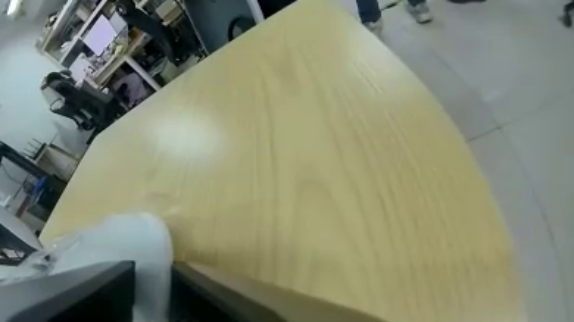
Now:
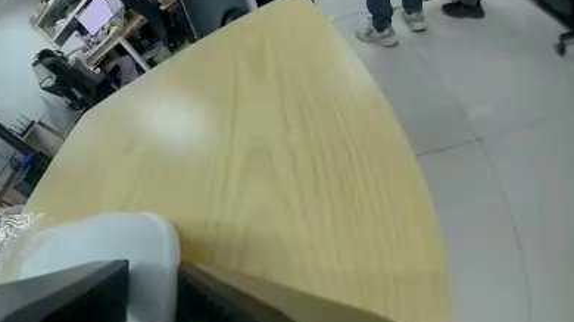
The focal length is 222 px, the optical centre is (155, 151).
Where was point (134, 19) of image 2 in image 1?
[138, 37]
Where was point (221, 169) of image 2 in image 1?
[270, 191]
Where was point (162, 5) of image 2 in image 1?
[165, 20]
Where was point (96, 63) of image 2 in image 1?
[103, 83]
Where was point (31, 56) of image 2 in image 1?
[39, 80]
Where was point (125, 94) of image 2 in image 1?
[145, 109]
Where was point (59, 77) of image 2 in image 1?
[68, 99]
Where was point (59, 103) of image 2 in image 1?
[69, 125]
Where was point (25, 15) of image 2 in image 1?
[31, 40]
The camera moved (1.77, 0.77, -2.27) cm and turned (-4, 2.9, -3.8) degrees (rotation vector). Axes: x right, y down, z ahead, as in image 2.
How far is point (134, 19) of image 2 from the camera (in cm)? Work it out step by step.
Same point in image 1: (138, 37)
Lens distortion: too large to triangulate
Estimated depth ≈ 248.1 cm
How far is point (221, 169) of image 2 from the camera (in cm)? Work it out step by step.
Same point in image 1: (270, 191)
Lens distortion: too large to triangulate
Estimated depth ≈ 16.7 cm
